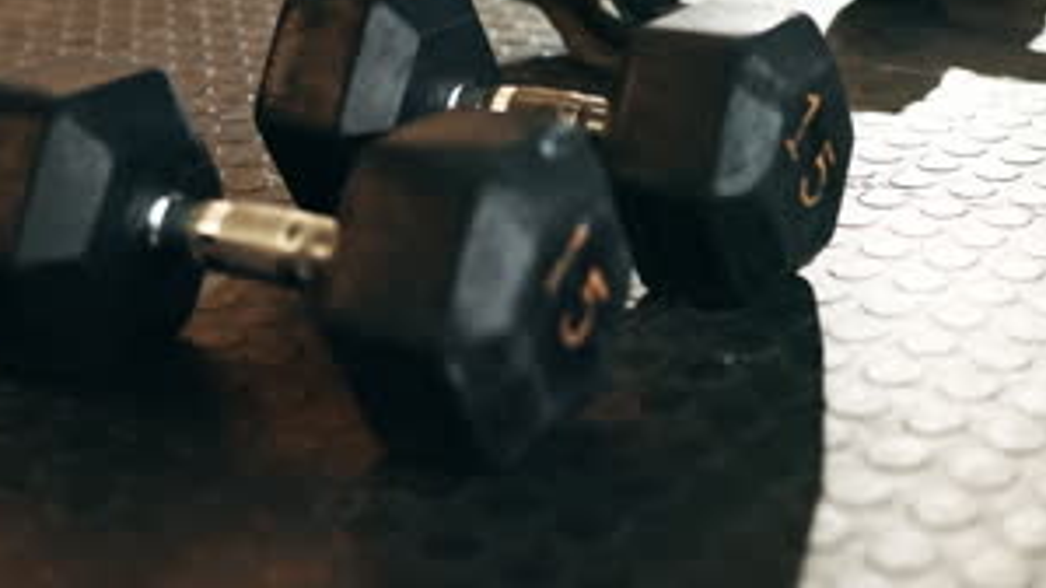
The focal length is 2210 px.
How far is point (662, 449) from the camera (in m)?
1.111
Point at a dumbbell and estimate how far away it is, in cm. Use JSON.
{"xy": [383, 274], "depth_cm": 101.7}
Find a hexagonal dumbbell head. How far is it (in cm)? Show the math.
Location: (474, 281)
Edge pixels: (442, 449), (505, 117)
Span in the image = sqrt((505 - 442)^2 + (449 - 117)^2) = 338 px
True span: about 15.7 cm
Distance from the camera = focal length * true span / span in the image = 2210 * 15.7 / 338 = 102.7 cm
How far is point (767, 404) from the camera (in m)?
1.142
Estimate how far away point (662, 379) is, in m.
1.165
